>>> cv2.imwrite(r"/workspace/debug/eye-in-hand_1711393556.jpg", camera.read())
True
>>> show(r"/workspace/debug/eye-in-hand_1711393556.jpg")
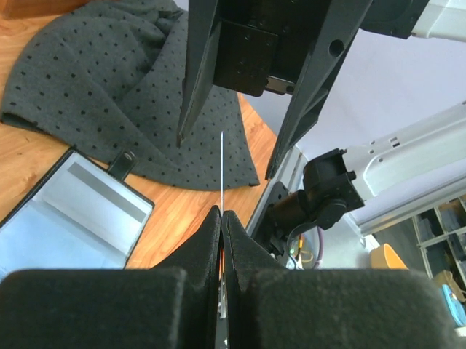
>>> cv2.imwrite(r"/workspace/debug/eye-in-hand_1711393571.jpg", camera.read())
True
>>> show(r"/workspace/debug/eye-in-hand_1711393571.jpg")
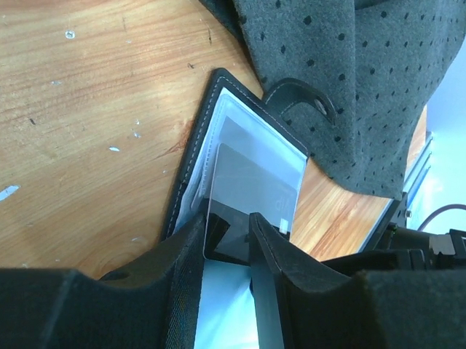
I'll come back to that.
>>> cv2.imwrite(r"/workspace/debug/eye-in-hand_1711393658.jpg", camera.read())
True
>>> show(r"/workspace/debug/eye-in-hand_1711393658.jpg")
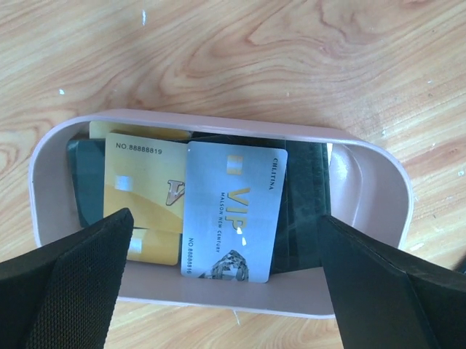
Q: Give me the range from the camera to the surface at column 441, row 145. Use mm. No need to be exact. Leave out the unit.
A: 188
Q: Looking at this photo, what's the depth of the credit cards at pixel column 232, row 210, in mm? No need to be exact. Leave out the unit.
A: 179
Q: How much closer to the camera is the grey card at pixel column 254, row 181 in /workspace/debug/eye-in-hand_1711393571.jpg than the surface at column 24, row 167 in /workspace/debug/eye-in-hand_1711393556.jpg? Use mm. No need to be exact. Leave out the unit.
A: 93
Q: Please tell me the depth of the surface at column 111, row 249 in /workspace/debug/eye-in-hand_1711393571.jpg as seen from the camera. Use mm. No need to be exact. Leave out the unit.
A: 120
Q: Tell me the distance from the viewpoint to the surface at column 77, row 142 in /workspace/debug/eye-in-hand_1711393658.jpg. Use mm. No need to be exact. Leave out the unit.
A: 172
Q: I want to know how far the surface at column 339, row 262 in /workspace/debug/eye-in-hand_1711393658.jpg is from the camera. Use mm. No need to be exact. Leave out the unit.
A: 120
